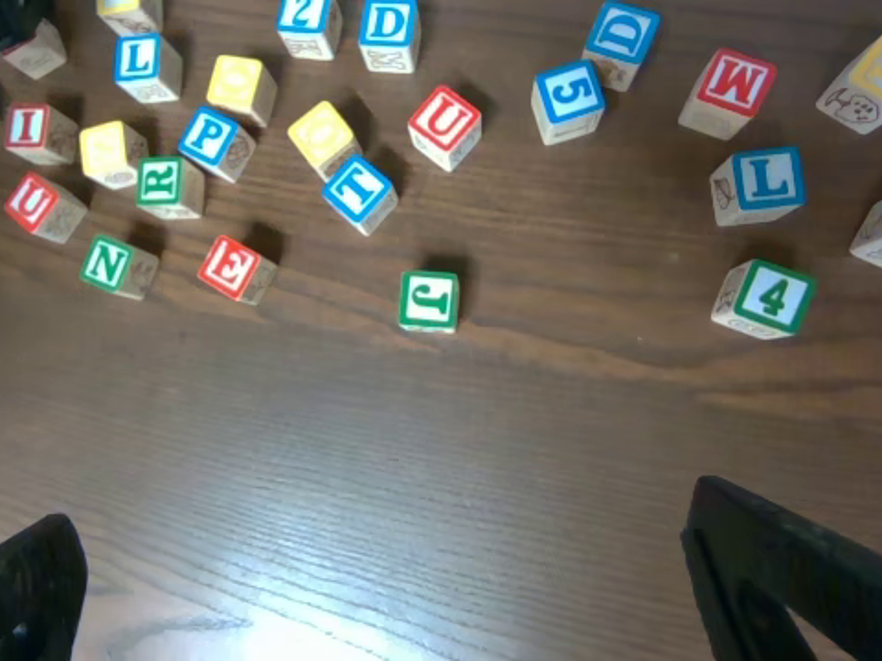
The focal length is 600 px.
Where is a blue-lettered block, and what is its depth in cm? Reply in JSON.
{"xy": [215, 145], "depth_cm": 35.4}
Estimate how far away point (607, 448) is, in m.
0.323
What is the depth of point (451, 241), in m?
0.351
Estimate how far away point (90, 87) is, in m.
0.411
